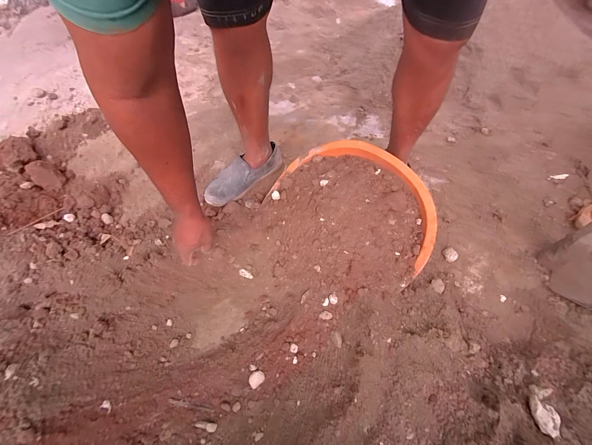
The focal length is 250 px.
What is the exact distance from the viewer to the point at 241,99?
572 millimetres

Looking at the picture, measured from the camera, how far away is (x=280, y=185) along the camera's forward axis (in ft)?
2.313

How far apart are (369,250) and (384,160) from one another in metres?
0.269

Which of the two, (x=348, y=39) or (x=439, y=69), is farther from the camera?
(x=348, y=39)

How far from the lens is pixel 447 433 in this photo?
43.1 cm

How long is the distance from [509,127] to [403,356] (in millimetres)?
993

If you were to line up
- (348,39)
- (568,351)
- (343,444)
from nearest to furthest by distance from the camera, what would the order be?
(343,444) < (568,351) < (348,39)

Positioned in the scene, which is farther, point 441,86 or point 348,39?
point 348,39

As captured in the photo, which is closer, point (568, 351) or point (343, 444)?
point (343, 444)

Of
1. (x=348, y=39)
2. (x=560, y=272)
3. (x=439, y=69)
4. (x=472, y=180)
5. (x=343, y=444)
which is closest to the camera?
(x=343, y=444)

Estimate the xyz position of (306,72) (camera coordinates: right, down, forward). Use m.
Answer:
(0.043, -0.645, 1.073)

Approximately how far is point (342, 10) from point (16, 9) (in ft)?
5.125

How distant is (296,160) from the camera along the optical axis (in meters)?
0.718

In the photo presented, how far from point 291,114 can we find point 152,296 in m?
0.758

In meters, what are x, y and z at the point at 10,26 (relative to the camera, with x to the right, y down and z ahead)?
(-1.286, -0.882, 1.124)

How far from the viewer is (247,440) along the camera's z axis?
46.6 centimetres

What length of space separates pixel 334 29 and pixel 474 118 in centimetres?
82.2

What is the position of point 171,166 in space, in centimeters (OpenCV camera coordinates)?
(-18.3, -8.2, 36.7)

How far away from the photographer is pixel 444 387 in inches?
18.47

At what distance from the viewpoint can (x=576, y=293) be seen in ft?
2.179

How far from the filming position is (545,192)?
0.821 metres

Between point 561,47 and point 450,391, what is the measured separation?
1.368 metres

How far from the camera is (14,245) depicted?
576mm
